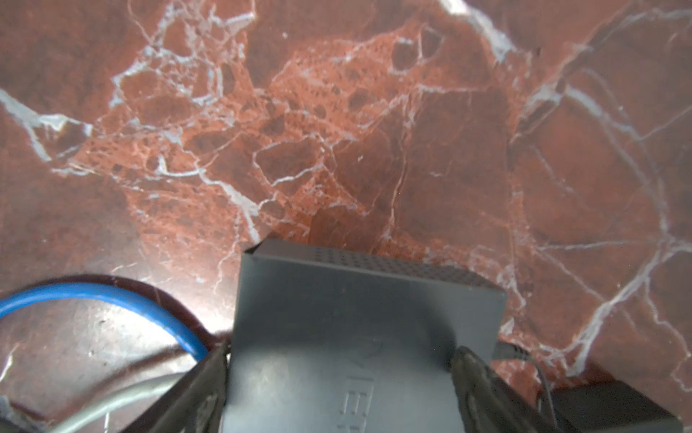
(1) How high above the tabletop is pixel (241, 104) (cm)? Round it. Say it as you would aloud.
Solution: Zero centimetres
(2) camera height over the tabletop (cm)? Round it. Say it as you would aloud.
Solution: Eleven centimetres
